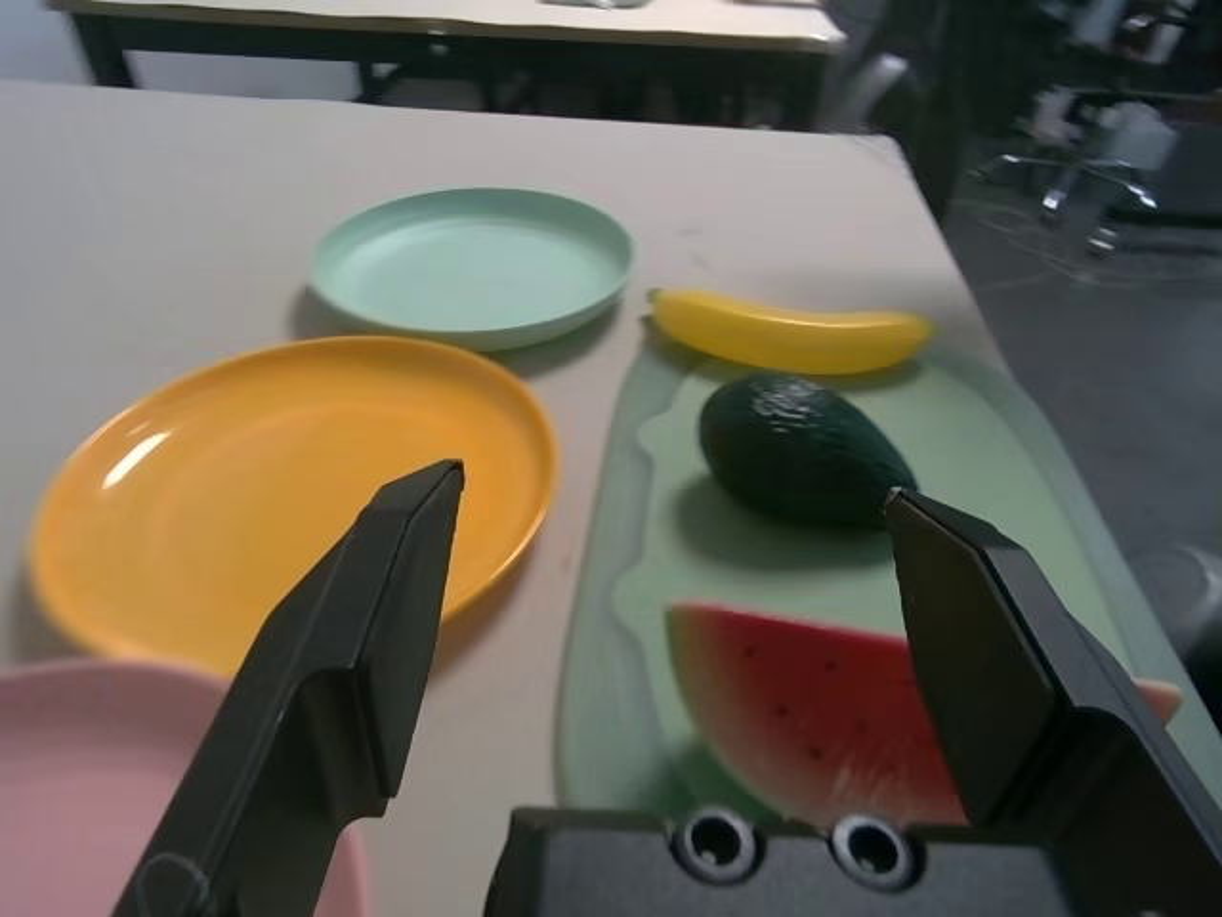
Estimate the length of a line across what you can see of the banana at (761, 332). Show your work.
Physical span ≈ 13.6 cm
Edge pixels: (656, 322), (917, 349)
Span in the image = √((917 − 656)² + (349 − 322)²) = 262 px
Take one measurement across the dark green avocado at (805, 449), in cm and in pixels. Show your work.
Physical span ≈ 5.4 cm
Edge pixels: (760, 511), (843, 400)
Span in the image = √((843 − 760)² + (511 − 400)²) = 139 px
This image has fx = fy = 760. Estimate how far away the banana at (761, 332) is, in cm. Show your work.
Depth = focal length × physical span ÷ span in the image = 760 × 13.6 ÷ 262 = 39.5 cm
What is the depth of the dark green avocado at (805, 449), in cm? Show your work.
Depth = focal length × physical span ÷ span in the image = 760 × 5.4 ÷ 139 = 29.5 cm
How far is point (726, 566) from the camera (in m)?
0.290
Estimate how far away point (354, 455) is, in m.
0.334
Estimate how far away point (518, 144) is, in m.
0.660
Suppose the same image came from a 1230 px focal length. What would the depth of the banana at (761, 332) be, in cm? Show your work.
Depth = focal length × physical span ÷ span in the image = 1230 × 13.6 ÷ 262 = 63.8 cm
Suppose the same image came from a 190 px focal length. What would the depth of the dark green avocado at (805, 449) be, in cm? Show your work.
Depth = focal length × physical span ÷ span in the image = 190 × 5.4 ÷ 139 = 7.4 cm
